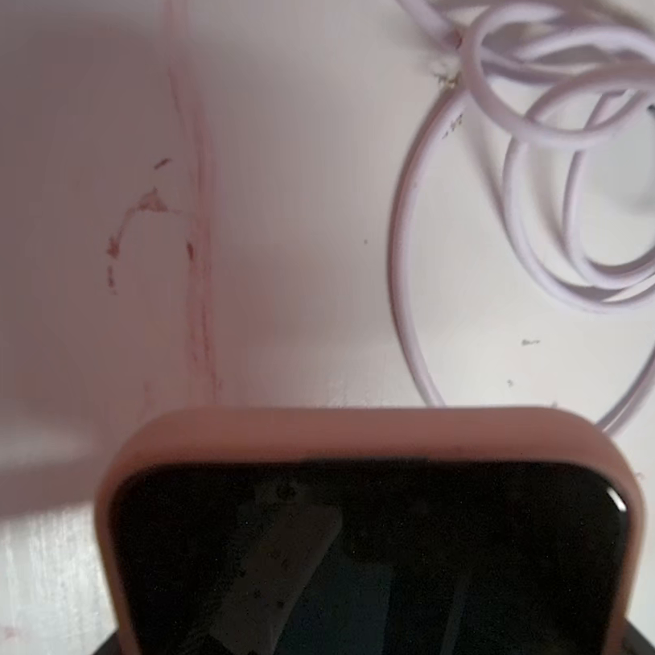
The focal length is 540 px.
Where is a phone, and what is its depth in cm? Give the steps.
Pixel: (373, 573)
Edge pixels: (117, 615), (623, 615)
Size in the image = 623 - 117 = 506 px
True size ≈ 7.7 cm
Depth = focal length × true size / size in the image = 540 × 7.7 / 506 = 8.2 cm
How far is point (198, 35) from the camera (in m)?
0.109
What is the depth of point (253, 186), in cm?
12.0
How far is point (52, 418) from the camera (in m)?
0.112
